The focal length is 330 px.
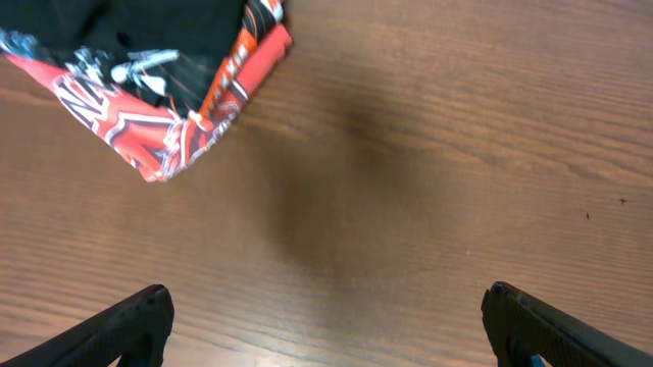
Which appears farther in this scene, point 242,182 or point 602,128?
point 602,128

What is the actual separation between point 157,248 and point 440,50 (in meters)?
0.323

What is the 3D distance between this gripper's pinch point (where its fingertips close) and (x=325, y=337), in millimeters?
181

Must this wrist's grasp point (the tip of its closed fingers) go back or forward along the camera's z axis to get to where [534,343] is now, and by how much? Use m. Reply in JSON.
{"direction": "back", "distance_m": 0.024}

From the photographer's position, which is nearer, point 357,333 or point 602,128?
point 357,333

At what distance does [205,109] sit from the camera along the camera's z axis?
0.250 meters

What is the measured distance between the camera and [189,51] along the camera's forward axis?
0.787 feet

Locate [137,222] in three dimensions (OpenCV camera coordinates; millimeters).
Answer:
(-161, 32, 275)

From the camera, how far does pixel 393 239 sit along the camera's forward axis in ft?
0.918

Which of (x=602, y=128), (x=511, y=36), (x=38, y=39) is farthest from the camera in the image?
(x=511, y=36)

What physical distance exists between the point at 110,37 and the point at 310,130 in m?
0.167

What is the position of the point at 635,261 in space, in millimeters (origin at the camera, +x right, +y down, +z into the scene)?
(262, 66, 281)

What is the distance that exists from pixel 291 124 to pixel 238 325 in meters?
0.176

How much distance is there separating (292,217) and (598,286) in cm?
26.3

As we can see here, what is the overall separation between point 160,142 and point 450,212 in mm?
252

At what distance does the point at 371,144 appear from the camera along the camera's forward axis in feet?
0.997

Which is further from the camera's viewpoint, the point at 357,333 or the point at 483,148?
the point at 483,148

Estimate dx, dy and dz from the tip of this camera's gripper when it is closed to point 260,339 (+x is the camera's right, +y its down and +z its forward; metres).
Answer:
(-0.052, 0.086, 0.158)

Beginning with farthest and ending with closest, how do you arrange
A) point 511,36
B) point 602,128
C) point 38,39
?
1. point 511,36
2. point 602,128
3. point 38,39

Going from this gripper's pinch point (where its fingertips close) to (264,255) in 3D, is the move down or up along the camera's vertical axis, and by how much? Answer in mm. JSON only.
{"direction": "down", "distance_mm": 24}

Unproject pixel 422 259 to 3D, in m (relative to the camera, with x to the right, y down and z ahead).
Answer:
(0.078, 0.063, 0.276)

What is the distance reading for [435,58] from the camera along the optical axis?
333mm

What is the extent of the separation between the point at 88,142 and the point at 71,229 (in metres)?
0.079

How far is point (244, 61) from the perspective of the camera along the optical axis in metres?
0.275

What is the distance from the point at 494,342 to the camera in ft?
0.292

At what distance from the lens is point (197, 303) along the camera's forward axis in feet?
0.849

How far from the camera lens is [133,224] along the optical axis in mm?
274
